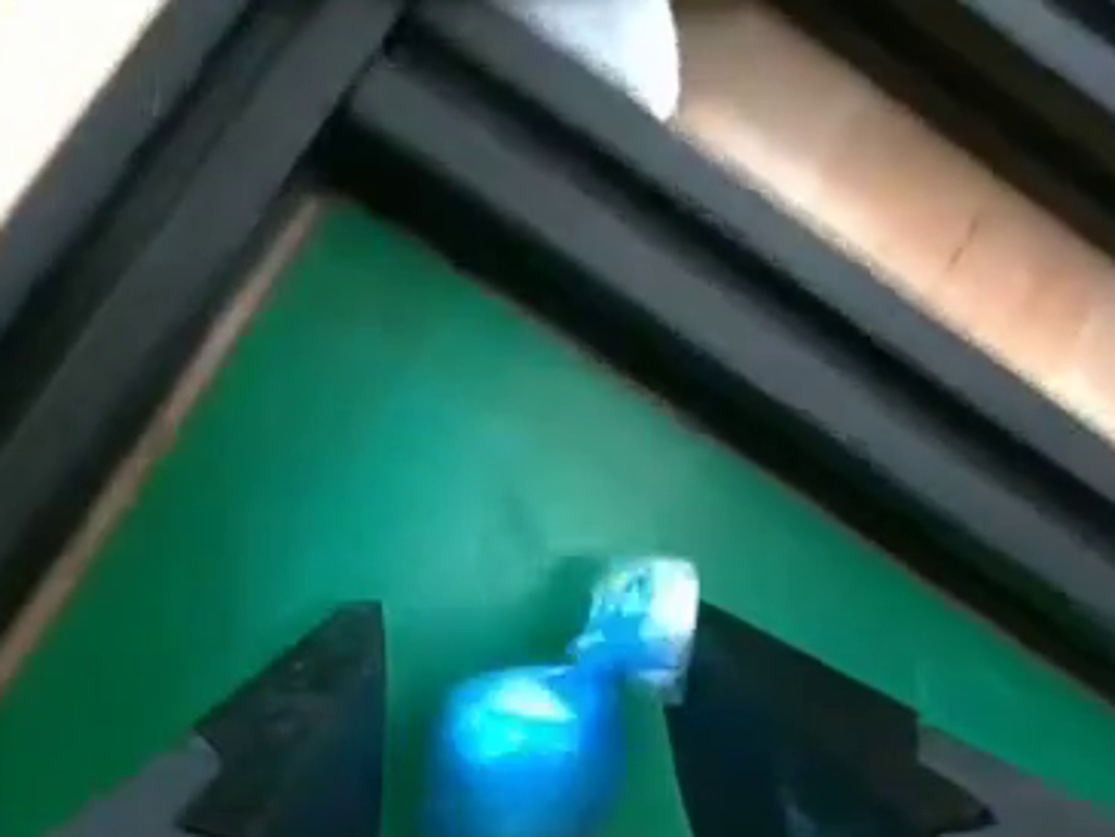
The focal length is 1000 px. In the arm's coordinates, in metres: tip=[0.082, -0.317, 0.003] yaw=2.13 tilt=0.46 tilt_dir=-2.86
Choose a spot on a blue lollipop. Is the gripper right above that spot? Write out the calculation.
Blue lollipop: pixel (517, 746)
Spot straight below the gripper: (539, 645)
Gap right in the image ≈ -0.004 m
Gap up in the image ≈ -0.009 m
Image right, in the arm's axes = (cos(yaw), sin(yaw)) = (cos(2.13), sin(2.13)) = (-0.531, 0.848)
Image up, in the arm's axes = (-sin(yaw), cos(yaw)) = (-0.848, -0.531)
Move = gap right · image right + gap up · image up = -0.004 · (-0.531, 0.848) + (-0.009) · (-0.848, -0.531) = (0.010, 0.001) m
Target = tip + move = (0.082, -0.317) + (0.010, 0.001) = (0.092, -0.316) m
Length of the move = √(0.010² + 0.001²) = 0.010 m
Lined up (within 0.02 m)? 0.010 < 0.02, so yes
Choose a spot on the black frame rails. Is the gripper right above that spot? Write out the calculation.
Black frame rails: pixel (673, 212)
Spot straight below the gripper: (539, 645)
Gap right in the image ≈ 0.014 m
Gap up in the image ≈ 0.048 m
Image right, in the arm's axes = (cos(yaw), sin(yaw)) = (cos(2.13), sin(2.13)) = (-0.531, 0.848)
Image up, in the arm's axes = (-sin(yaw), cos(yaw)) = (-0.848, -0.531)
Move = gap right · image right + gap up · image up = 0.014 · (-0.531, 0.848) + 0.048 · (-0.848, -0.531) = (-0.048, -0.014) m
Target = tip + move = (0.082, -0.317) + (-0.048, -0.014) = (0.034, -0.331) m
Length of the move = √((-0.048)² + (-0.014)²) = 0.050 m
Lined up (within 0.02 m)? 0.050 ≥ 0.02, so no
